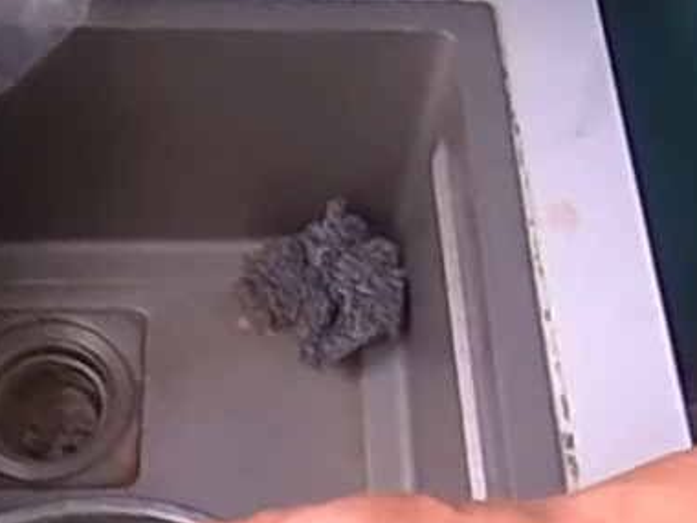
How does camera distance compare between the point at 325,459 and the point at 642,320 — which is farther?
the point at 325,459

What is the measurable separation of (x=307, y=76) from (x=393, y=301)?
0.156 metres

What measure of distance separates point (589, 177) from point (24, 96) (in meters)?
0.334

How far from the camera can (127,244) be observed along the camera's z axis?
2.655 feet

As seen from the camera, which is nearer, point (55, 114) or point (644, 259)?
point (644, 259)

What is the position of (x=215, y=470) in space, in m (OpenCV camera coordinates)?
(-0.082, 0.129, 0.743)

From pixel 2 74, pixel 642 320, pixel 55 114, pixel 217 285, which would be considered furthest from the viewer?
pixel 217 285

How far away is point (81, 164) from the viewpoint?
2.502 ft

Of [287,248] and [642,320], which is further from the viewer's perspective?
[287,248]

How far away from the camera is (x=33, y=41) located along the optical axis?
0.656 metres

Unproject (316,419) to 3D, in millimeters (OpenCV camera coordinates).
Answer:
(-20, 99, 759)

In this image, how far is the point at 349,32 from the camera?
0.678 metres

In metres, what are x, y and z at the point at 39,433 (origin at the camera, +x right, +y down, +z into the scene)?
(-0.210, 0.117, 0.816)

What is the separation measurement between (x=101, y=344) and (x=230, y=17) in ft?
0.818

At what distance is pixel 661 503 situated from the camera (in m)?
0.309

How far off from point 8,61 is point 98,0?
0.201 feet

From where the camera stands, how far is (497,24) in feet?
2.247

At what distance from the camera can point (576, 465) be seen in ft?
1.774

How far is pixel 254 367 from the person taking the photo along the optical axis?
30.54 inches

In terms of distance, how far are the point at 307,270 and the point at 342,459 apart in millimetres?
122

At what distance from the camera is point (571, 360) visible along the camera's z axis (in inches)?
22.31

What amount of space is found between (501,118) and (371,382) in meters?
0.208

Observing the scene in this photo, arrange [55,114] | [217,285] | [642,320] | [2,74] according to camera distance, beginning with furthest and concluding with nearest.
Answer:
[217,285]
[55,114]
[2,74]
[642,320]
